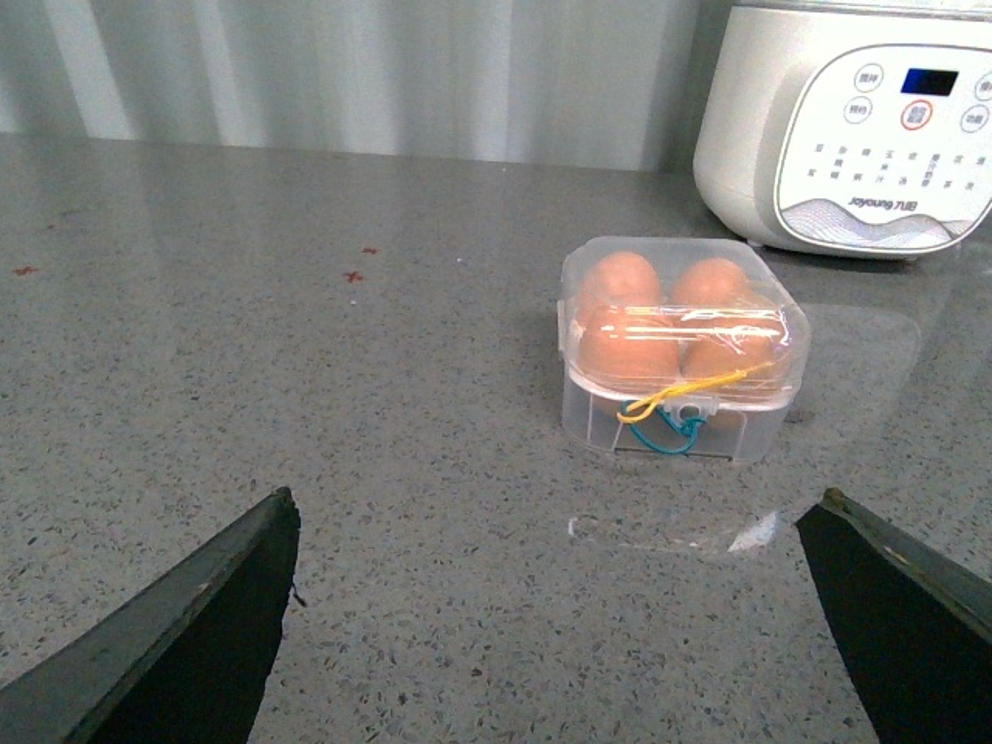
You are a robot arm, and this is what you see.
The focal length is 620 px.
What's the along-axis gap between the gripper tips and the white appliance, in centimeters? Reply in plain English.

The forward distance from the fingertips along the gripper's pointing direction to the white appliance is 36.2 cm.

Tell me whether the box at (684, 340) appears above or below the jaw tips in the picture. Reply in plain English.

The box at (684, 340) appears above the jaw tips in the picture.

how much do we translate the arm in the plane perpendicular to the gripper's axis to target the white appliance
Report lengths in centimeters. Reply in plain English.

Centering the claw on the white appliance means moving it 22.8 cm to the right and 0.4 cm up.

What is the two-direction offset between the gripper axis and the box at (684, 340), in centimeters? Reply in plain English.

To center the box at (684, 340) on the tool axis, the gripper moves 6.7 cm to the right and 4.0 cm down.

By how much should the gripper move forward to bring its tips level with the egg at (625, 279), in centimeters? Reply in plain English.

Only counting the approach direction, the egg at (625, 279) is forward of the fingertip plane by 19.6 cm.

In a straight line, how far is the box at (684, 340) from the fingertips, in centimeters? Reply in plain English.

Measured from the fingertips, the box is 16.4 cm away.

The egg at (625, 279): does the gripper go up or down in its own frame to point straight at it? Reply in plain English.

In the gripper's own frame, pointing straight at the egg at (625, 279) requires the gripper to move down.

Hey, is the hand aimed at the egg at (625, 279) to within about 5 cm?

No

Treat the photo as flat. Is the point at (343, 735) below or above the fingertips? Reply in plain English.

The point at (343, 735) appears below the fingertips in the photo.

